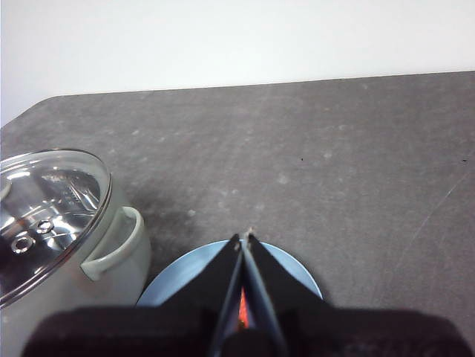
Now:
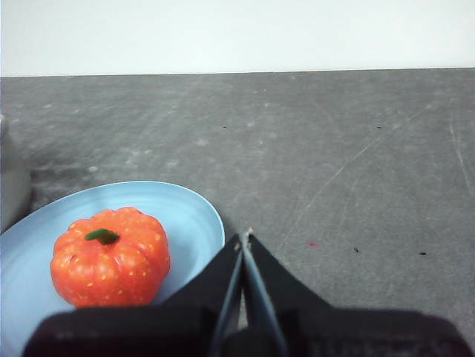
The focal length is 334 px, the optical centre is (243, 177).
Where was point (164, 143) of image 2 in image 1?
[248, 180]
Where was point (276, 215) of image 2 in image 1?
[366, 275]
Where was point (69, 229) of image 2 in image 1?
hidden
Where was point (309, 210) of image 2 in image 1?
[398, 271]
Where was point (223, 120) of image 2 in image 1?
[299, 150]
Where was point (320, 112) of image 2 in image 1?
[399, 138]
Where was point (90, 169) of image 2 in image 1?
[189, 212]
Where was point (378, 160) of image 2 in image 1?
[465, 207]
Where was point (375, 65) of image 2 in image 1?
[456, 66]
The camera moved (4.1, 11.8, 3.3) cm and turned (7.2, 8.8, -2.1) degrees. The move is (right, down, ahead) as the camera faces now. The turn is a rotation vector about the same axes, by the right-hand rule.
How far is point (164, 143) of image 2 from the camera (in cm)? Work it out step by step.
In image 1: (248, 180)
Lens distortion: small
Without the rotation = (248, 180) rotated by (-7.2, -8.8, 2.1) degrees = (195, 222)
Disparity in y = 222 - 143 = 79 px
Pixels from centre = 222 - 177 = 45 px
Depth = (focal length · move down - pixels from centre · move ahead) / disparity = (334 · 11.8 - 45 · 3.3) / 79 = (3941.2 - 148.5) / 79 = 3792.7 / 79 = 48.0 cm
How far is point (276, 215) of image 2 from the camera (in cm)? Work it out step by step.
In image 1: (366, 275)
Lens distortion: small
Without the rotation = (366, 275) rotated by (-7.2, -8.8, 2.1) degrees = (310, 321)
Disparity in y = 321 - 215 = 106 px
Pixels from centre = 321 - 177 = 144 px
Depth = (focal length · move down - pixels from centre · move ahead) / disparity = (334 · 11.8 - 144 · 3.3) / 106 = (3941.2 - 475.2) / 106 = 3466 / 106 = 32.7 cm
